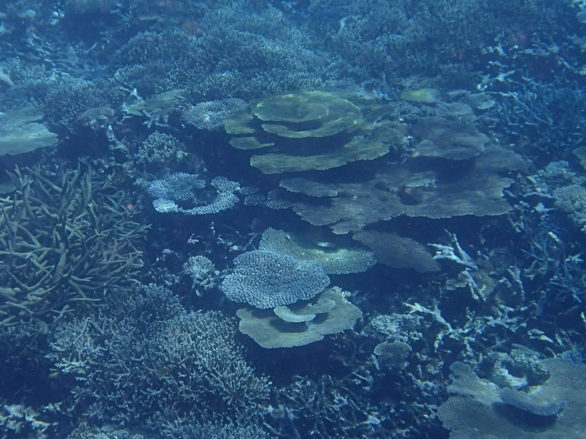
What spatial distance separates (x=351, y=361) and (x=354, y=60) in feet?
23.1

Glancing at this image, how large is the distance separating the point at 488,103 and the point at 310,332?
568 cm

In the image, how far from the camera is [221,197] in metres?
5.32

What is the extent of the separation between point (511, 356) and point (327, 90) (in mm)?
4494

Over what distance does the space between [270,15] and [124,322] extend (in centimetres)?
989

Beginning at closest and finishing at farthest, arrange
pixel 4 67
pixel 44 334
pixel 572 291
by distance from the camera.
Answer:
1. pixel 44 334
2. pixel 572 291
3. pixel 4 67

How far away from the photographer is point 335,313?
435 centimetres

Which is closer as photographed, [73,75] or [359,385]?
[359,385]

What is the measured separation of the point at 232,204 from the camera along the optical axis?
17.1ft

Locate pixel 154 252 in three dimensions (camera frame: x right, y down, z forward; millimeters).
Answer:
(-1696, 403, 5270)

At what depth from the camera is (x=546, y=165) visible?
22.2ft

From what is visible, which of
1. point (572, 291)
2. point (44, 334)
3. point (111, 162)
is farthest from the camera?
point (111, 162)

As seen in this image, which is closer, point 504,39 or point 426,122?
point 426,122

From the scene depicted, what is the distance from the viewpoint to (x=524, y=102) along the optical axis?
7.91 m

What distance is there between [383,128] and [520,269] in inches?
86.5

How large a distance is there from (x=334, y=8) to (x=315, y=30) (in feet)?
5.07

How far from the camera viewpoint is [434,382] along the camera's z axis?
4.15 meters

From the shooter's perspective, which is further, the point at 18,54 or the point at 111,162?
the point at 18,54

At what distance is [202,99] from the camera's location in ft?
22.9

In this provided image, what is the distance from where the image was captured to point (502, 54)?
960cm

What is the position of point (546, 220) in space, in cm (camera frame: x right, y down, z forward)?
(279, 2, 569)

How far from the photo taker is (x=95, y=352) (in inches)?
152

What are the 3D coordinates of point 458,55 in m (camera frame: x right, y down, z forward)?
(3.09, -3.17, 9.59)
